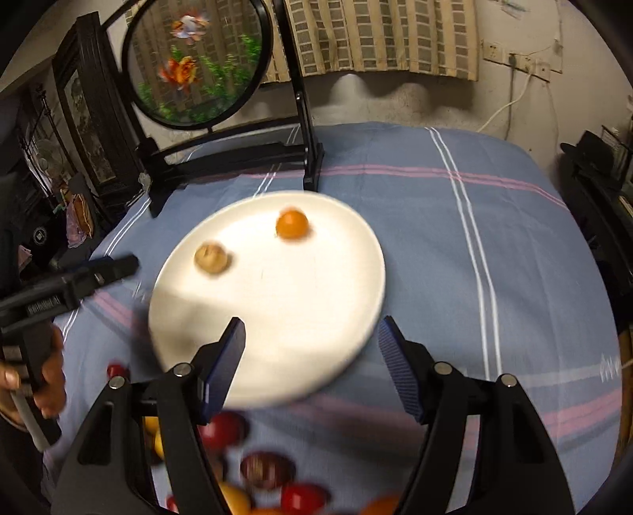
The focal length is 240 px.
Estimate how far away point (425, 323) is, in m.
0.19
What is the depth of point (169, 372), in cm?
6.7
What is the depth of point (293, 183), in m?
0.39
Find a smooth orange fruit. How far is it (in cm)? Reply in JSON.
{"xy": [293, 226], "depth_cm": 27.1}
